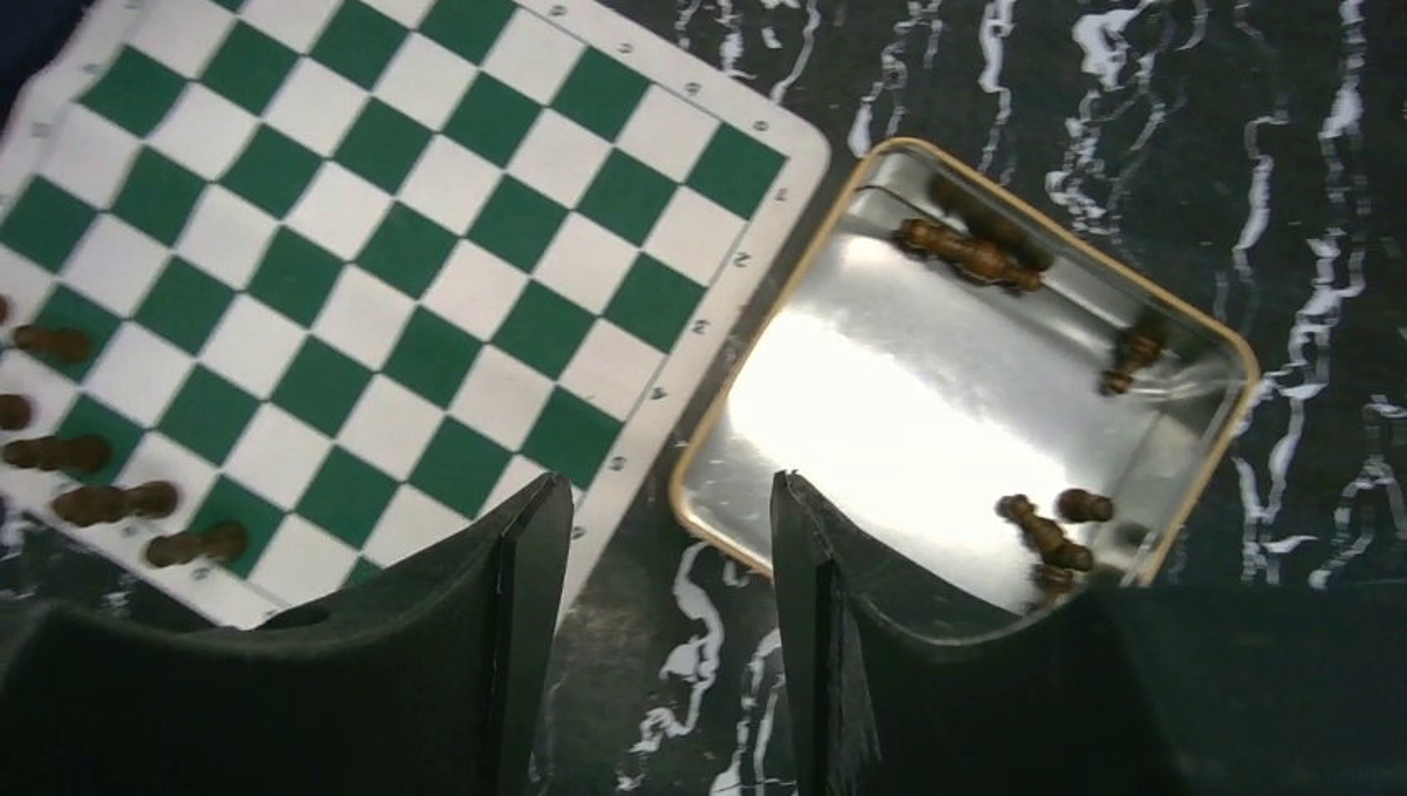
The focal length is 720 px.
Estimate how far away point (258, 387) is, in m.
0.325
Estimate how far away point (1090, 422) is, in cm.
33.5
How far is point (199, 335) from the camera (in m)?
0.326
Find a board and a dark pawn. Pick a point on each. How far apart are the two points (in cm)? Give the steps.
Board: pixel (397, 223), depth ≈ 33.2 cm
Dark pawn: pixel (218, 543), depth ≈ 30.4 cm
Offset in the image plane ≈ 15.8 cm
Depth offset = 33.2 - 30.4 = 2.8 cm
Total distance = √(offset in the image plane² + depth offset²) = √(15.8² + 2.8²) = 16.0 cm
